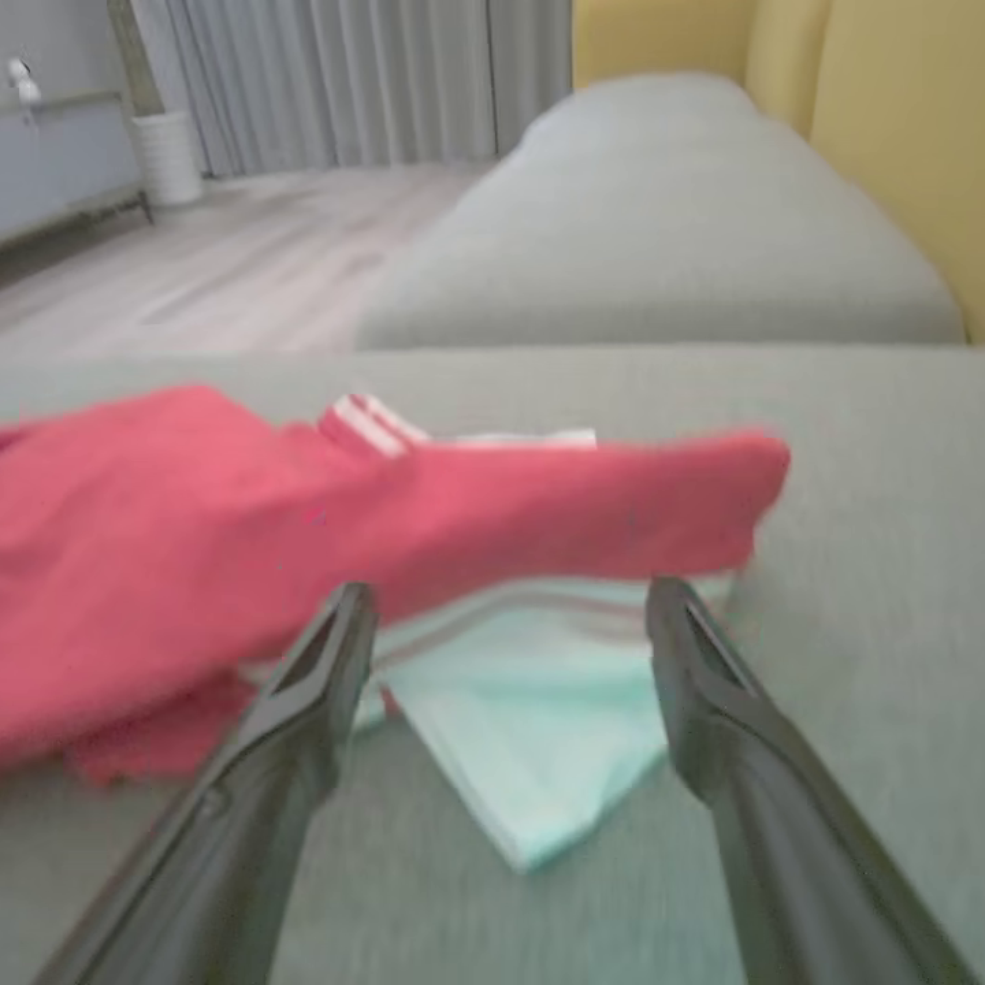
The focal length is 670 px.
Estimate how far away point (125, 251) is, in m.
2.496
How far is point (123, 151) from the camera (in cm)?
264.4
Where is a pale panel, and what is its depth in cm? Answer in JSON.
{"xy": [527, 739], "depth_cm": 17.5}
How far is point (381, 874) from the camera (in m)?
0.160
